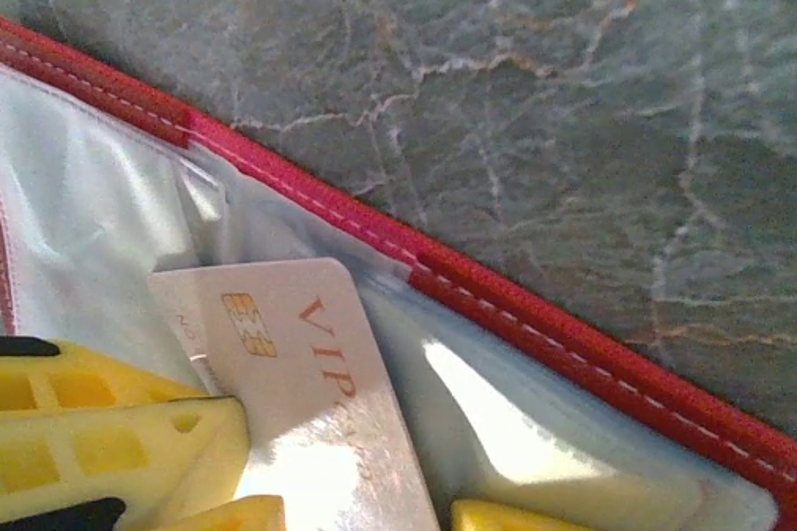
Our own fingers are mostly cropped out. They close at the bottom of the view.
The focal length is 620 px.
Question: Work out how much the end effector should move sideways and vertically to point at the card at <278, 337>. Give it in cm. Roughly is fine. Say it as you would aloud.
Answer: left by one centimetre; up by two centimetres

